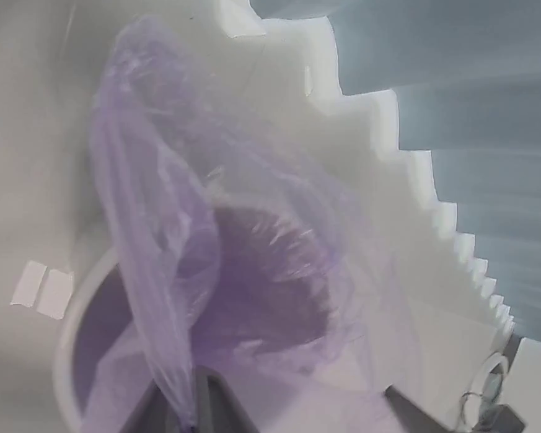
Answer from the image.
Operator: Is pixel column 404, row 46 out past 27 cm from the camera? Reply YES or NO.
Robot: YES
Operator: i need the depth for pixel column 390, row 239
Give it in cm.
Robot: 75.5 cm
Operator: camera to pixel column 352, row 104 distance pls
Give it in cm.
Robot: 63.1 cm
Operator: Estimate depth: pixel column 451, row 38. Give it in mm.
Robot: 378 mm
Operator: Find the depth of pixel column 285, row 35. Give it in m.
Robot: 0.520 m
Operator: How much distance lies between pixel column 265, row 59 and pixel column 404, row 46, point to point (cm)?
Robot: 21.6 cm
